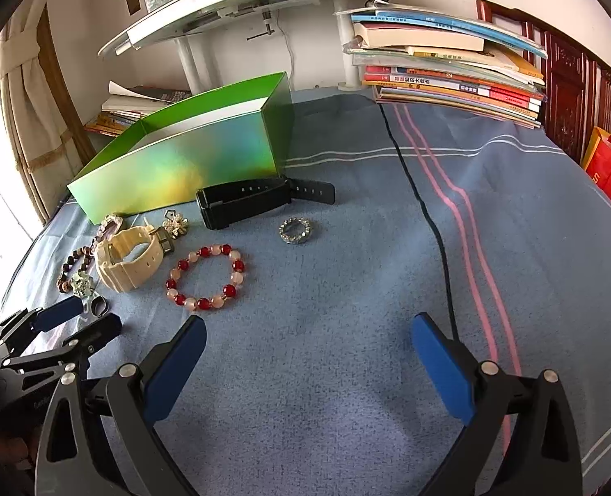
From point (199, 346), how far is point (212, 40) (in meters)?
0.64

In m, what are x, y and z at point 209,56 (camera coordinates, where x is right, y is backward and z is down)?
(-0.236, -0.446, -0.460)

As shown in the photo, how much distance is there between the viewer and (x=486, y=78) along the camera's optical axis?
228 millimetres

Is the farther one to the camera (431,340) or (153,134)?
(153,134)

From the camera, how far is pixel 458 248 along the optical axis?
14.1cm

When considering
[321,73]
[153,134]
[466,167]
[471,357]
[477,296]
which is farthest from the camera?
[321,73]

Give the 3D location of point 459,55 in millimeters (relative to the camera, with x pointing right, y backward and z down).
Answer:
(203, -213, -255)

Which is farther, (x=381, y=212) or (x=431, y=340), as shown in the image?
(x=381, y=212)

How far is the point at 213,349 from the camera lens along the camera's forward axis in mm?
130

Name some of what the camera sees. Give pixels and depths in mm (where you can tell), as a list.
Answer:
- red bead bracelet [206,277]
- counter [355,347]: 118 mm

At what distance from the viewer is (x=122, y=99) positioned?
0.36 meters

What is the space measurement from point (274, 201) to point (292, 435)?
16.0 cm

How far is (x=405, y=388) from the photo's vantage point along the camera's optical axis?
0.10 meters

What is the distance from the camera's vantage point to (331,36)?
1.315ft

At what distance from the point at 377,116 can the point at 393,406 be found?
324mm

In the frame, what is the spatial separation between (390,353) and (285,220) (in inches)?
4.59

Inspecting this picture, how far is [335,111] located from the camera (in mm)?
325

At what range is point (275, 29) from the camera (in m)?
0.39
